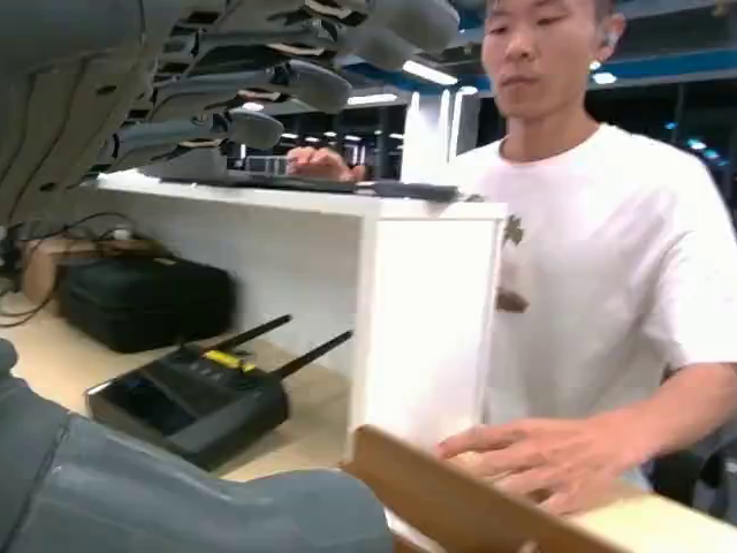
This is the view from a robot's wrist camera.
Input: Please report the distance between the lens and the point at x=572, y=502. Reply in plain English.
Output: Maybe 441 millimetres.
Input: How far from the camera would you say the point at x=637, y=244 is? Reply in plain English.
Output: It's about 673 millimetres away.
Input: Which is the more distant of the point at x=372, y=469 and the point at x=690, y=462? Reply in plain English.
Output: The point at x=690, y=462 lies farther out.
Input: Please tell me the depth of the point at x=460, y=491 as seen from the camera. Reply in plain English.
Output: It's 218 millimetres away.
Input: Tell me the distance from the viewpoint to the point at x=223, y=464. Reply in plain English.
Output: About 439 millimetres from the camera.
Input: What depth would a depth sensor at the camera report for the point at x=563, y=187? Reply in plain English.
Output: About 723 millimetres from the camera.
